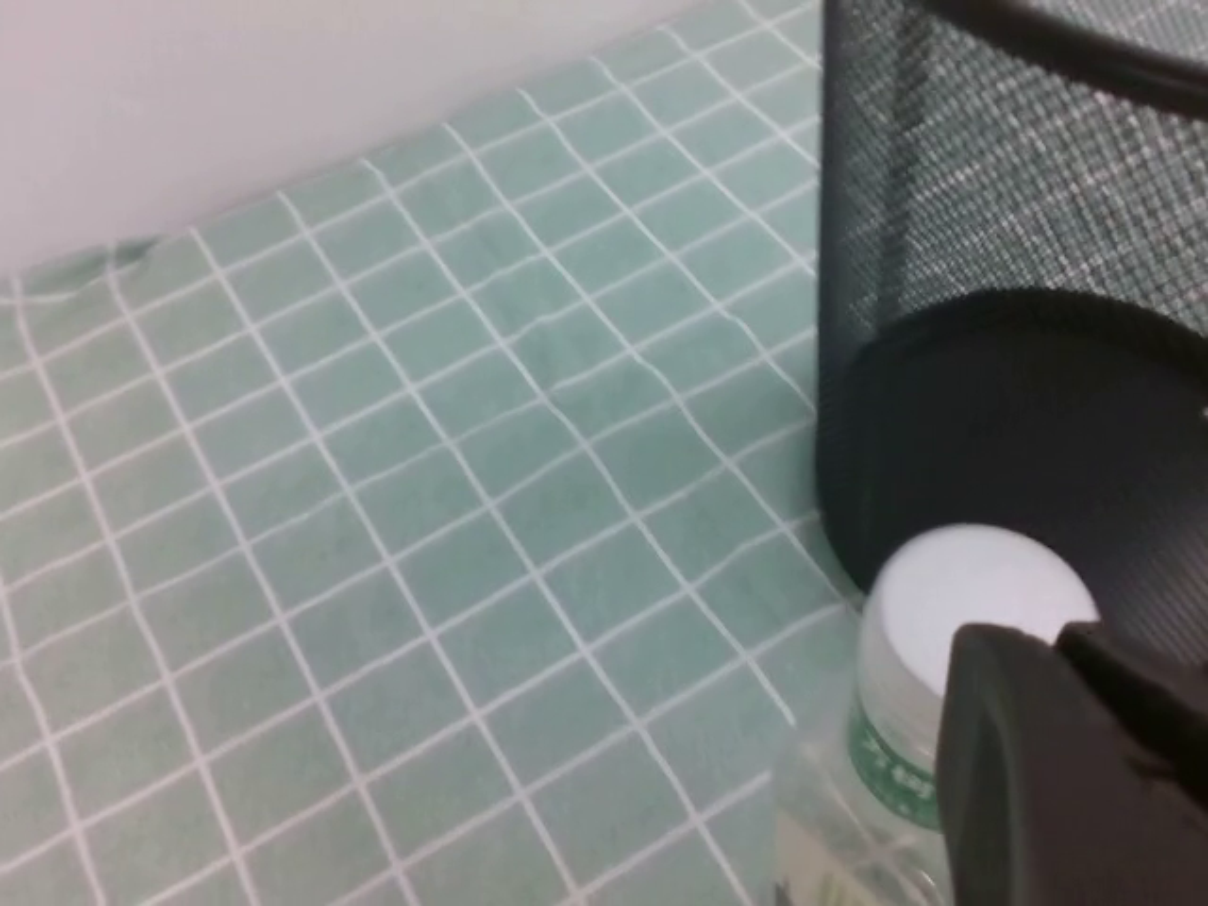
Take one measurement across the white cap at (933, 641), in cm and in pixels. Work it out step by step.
Physical size ≈ 4.5 cm
Edges: (863, 704), (1040, 546)
Apparent size = sqrt((1040 - 863)^2 + (704 - 546)^2) = 237 px
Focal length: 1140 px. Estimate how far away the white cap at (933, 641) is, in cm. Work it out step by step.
Depth = focal length * physical size / apparent size = 1140 * 4.5 / 237 = 21.6 cm
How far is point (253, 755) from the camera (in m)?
0.432
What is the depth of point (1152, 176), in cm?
24.1
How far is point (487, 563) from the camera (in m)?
0.469
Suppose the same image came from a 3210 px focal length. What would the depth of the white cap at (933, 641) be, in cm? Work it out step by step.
Depth = focal length * physical size / apparent size = 3210 * 4.5 / 237 = 60.9 cm
